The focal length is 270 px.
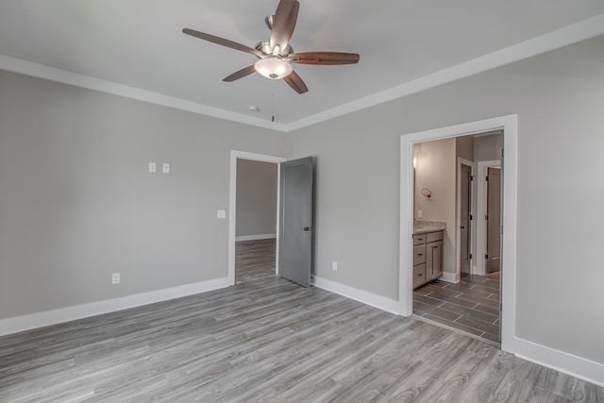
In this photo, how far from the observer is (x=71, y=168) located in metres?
3.07

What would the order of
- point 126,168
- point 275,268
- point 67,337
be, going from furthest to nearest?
point 275,268 > point 126,168 > point 67,337

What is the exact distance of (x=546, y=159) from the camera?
229 centimetres

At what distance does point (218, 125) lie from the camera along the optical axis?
4207 millimetres

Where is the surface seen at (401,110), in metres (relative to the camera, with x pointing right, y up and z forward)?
(1.22, 1.11, 3.32)

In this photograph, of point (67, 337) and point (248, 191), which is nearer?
point (67, 337)

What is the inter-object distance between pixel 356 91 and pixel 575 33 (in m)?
1.99

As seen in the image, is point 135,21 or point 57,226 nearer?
point 135,21

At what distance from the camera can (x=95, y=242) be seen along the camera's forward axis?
10.5 ft

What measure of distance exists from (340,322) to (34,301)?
10.8 ft

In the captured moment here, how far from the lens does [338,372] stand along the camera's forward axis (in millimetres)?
2191

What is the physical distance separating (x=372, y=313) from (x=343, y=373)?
1274mm

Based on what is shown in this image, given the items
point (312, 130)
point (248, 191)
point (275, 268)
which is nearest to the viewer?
point (312, 130)

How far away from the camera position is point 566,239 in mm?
2195

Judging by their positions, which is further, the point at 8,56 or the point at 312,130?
the point at 312,130

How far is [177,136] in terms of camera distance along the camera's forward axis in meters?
3.82

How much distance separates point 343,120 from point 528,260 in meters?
2.74

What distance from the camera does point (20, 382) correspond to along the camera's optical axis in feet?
6.62

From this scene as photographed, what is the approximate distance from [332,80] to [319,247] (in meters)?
2.48

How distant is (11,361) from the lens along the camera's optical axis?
2.28 m

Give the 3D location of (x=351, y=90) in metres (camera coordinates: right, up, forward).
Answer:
(0.63, 1.42, 3.45)

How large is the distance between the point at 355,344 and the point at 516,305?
149 cm

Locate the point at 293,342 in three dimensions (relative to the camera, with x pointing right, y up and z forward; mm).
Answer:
(-79, -1380, 2650)
